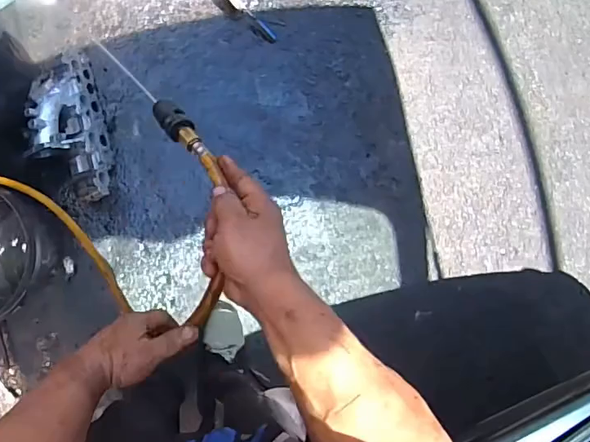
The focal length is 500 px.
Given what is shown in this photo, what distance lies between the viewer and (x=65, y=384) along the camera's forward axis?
0.410 meters

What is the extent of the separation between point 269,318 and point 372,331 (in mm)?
1058

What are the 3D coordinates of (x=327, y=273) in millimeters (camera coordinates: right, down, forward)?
(88, 139, 1378)

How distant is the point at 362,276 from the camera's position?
4.620 feet

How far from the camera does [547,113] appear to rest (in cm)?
163.0

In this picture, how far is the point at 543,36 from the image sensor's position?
171.2 centimetres

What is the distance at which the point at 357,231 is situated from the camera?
4.597ft

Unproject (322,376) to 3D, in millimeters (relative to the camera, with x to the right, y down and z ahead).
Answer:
(26, 124, 399)

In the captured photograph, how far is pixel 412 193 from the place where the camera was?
148.5 cm

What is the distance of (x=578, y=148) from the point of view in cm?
165.6

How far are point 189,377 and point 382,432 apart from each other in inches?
36.99

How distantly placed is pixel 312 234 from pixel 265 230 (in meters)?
0.944

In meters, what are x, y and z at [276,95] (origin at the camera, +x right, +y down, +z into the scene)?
(-0.034, -0.355, 1.401)

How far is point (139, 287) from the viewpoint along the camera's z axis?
1269mm

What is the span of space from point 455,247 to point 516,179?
357 mm

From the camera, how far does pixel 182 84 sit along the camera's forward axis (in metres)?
1.361
